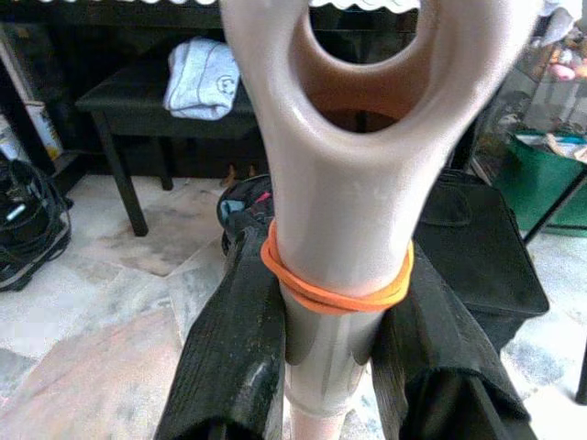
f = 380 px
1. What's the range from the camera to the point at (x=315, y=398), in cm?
It's about 9.4 centimetres away.
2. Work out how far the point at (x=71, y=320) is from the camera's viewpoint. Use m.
About 0.899 metres from the camera.
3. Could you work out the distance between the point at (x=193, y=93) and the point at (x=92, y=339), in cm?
About 61.4 centimetres apart.
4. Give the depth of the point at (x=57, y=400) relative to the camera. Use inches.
Roughly 30.1 inches from the viewpoint.
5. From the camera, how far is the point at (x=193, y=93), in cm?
Roughly 79.3 centimetres.
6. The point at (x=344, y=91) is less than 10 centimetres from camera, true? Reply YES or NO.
YES
